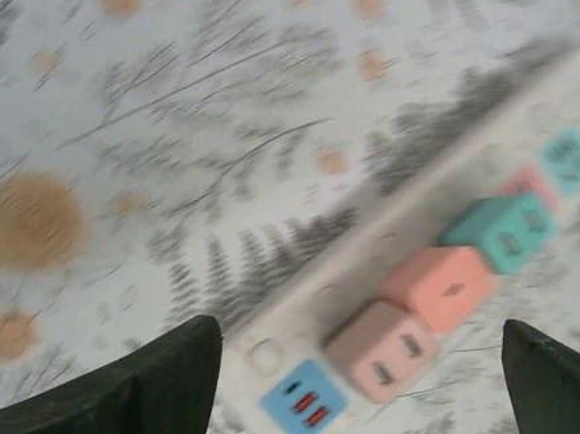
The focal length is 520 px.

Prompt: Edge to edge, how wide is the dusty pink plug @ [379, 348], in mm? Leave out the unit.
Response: 40

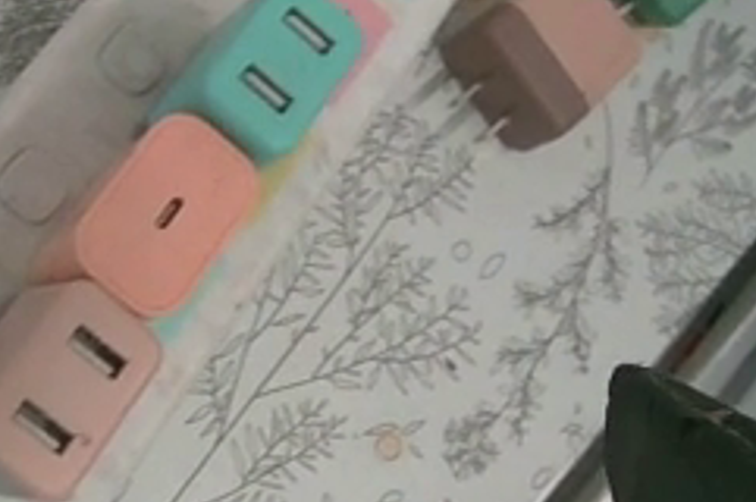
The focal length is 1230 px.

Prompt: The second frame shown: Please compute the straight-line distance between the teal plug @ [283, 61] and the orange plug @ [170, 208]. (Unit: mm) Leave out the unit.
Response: 41

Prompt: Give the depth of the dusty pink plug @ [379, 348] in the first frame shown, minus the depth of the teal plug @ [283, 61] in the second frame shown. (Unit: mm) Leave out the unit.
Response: -40

